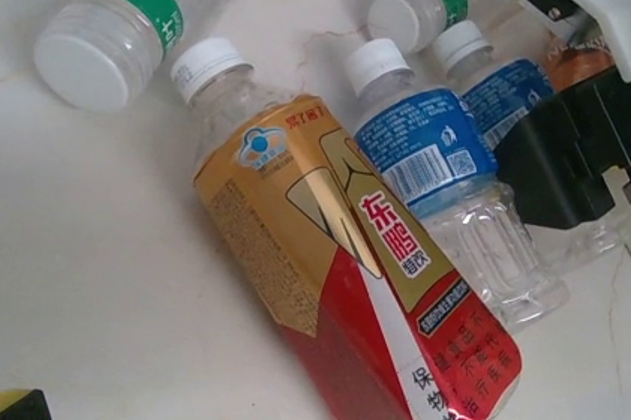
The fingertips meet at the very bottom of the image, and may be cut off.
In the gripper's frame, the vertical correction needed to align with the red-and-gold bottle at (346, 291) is 47 millimetres down.
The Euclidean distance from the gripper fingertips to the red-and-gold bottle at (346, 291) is 113 millimetres.
